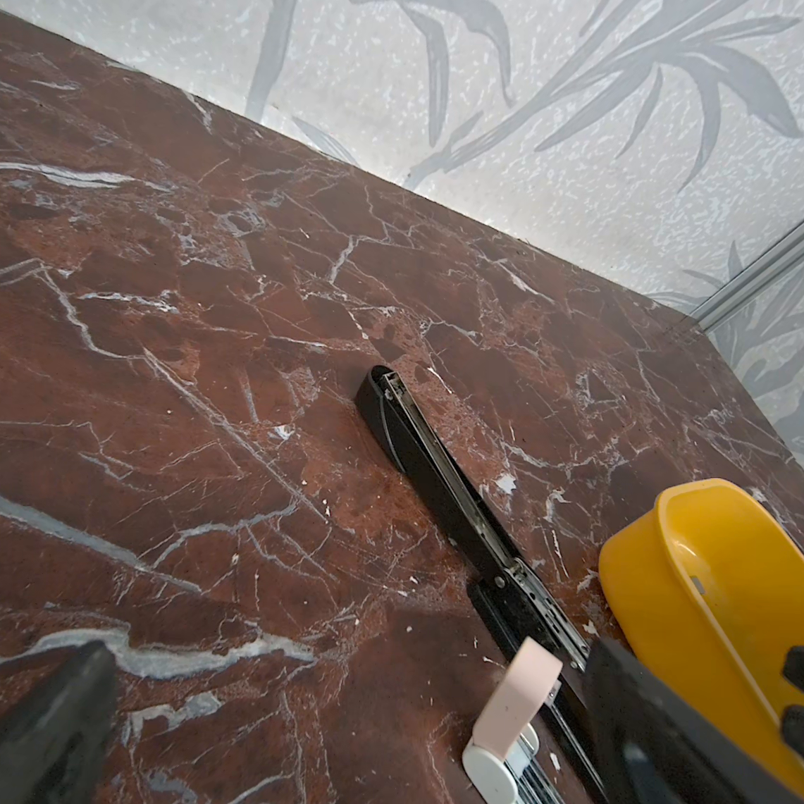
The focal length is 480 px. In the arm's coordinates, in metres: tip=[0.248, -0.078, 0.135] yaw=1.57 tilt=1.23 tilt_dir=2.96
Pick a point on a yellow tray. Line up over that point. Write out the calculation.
Yellow tray: at (752, 597)
Spot straight below the gripper: (194, 757)
Offset right in the picture ≈ 0.405 m
Offset up in the picture ≈ 0.106 m
Picture right, in the arm's axes = (cos(yaw), sin(yaw)) = (cos(1.57), sin(1.57)) = (0.001, 1.000)
Picture up, in the arm's axes = (-sin(yaw), cos(yaw)) = (-1.000, 0.001)
Move = offset right · picture right + offset up · picture up = 0.405 · (0.001, 1.000) + 0.106 · (-1.000, 0.001) = (-0.106, 0.405) m
Goal = tip + move = (0.248, -0.078) + (-0.106, 0.405) = (0.142, 0.327) m
Length of the move = √((-0.106)² + 0.405²) = 0.419 m
Lined up before moving (within 0.02 m)? 0.419 ≥ 0.02, so no
